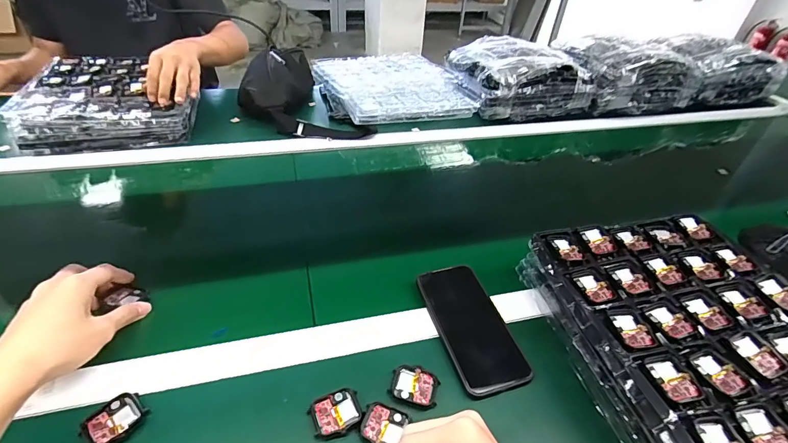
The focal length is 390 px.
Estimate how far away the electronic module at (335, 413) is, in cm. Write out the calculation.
Opposite edges: (313, 421), (360, 405)
Actual span ≈ 4.6 cm
Apparent span = √((360 - 313)² + (421 - 405)²) = 50 px
Distance from the camera = focal length × actual span / apparent span = 390 × 4.6 / 50 = 35.9 cm
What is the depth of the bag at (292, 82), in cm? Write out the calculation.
Opposite edges: (271, 45), (357, 139)
Actual span ≈ 27.2 cm
Apparent span = √((357 - 271)² + (139 - 45)²) = 127 px
Distance from the camera = focal length × actual span / apparent span = 390 × 27.2 / 127 = 83.5 cm
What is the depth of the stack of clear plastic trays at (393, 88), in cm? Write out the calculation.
Opposite edges: (328, 111), (475, 102)
Actual span ≈ 35.0 cm
Apparent span = √((475 - 328)² + (111 - 102)²) = 147 px
Distance from the camera = focal length × actual span / apparent span = 390 × 35.0 / 147 = 92.9 cm
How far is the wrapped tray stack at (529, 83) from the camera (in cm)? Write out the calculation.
Opposite edges: (452, 74), (590, 74)
Actual span ≈ 34.3 cm
Apparent span = 590 - 452 = 138 px
Distance from the camera = focal length × actual span / apparent span = 390 × 34.3 / 138 = 96.9 cm
